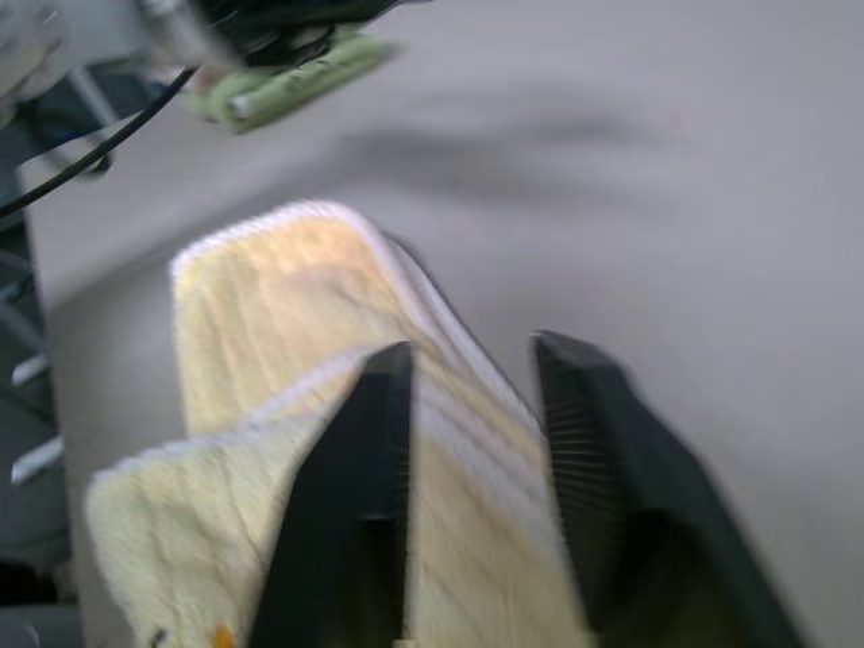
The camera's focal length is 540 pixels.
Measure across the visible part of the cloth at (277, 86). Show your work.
Actual size ≈ 18.1 cm
Opposite edges: (202, 117), (384, 43)
Size in pixels = √((384 - 202)² + (117 - 43)²) = 196 px
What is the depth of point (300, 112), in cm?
46.5
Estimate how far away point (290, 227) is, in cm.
27.1
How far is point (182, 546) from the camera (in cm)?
15.4
